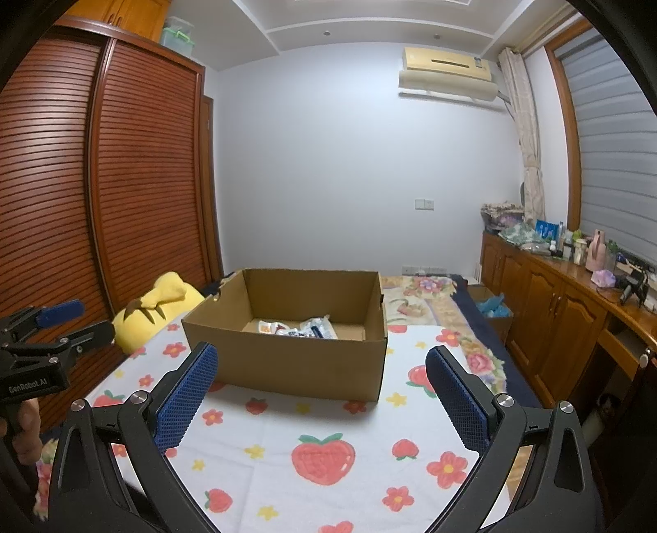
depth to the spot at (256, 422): 30.4cm.
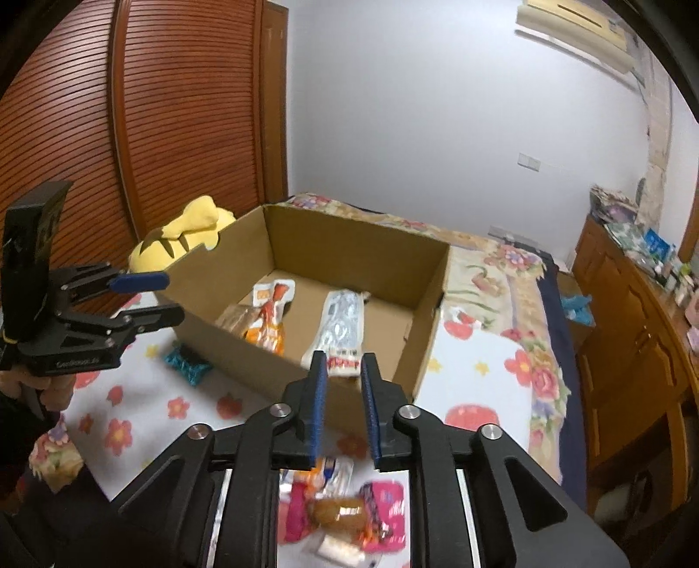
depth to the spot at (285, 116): 194.0cm.
